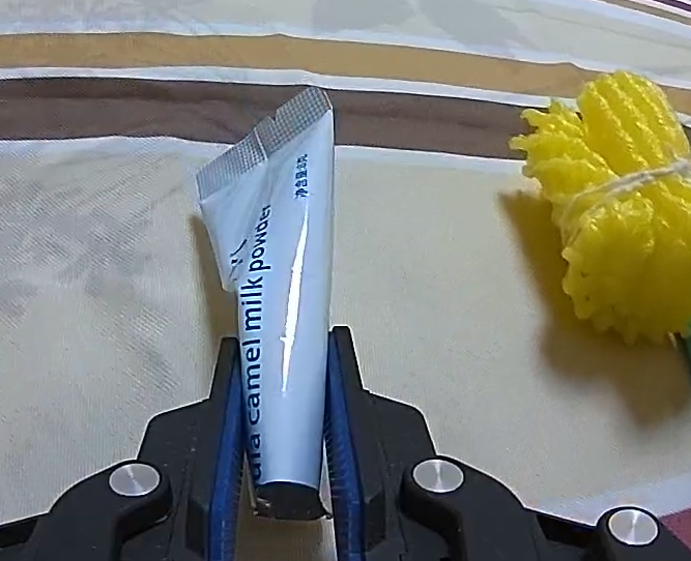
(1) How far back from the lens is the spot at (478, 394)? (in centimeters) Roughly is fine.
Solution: Roughly 15 centimeters.
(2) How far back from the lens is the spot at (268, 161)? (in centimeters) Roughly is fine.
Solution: Roughly 15 centimeters.
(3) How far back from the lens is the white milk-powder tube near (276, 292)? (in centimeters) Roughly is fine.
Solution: Roughly 11 centimeters.
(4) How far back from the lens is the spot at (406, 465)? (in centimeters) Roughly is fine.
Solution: Roughly 9 centimeters.
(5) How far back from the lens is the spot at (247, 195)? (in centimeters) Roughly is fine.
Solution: Roughly 14 centimeters.
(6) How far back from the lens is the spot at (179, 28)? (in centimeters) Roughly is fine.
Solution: Roughly 21 centimeters.
